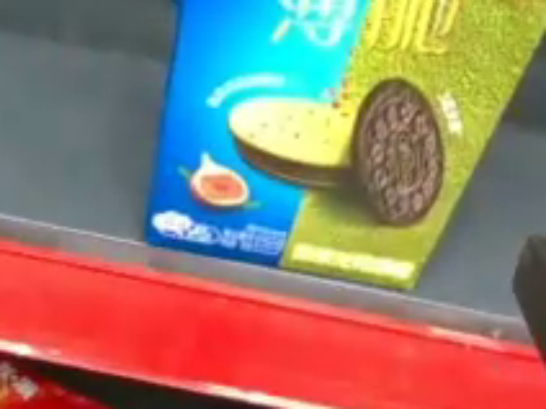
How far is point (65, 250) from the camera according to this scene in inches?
10.63

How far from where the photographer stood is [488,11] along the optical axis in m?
0.217

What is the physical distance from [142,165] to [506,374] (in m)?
0.140

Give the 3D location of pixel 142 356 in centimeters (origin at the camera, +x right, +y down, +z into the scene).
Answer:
(-4.3, 4.9, 26.6)

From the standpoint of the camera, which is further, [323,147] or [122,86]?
[122,86]

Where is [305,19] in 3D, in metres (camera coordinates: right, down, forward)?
(0.007, -0.045, 0.216)

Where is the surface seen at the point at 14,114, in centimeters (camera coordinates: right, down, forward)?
(-9.8, -3.4, 31.1)

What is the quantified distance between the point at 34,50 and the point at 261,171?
15.0 centimetres

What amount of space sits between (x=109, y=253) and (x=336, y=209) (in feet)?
0.244

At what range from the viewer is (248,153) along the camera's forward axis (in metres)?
0.241

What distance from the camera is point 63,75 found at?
13.20 inches

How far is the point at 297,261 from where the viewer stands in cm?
26.5

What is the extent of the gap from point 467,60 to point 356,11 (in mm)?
31

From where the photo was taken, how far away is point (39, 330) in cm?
26.4

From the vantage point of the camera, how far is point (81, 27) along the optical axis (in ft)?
1.196

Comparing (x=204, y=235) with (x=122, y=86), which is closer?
(x=204, y=235)

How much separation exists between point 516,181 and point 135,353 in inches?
6.38

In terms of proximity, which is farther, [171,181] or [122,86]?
[122,86]

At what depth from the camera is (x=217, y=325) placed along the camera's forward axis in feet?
0.863

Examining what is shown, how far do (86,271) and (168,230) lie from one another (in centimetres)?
2.9

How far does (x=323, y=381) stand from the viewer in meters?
0.269
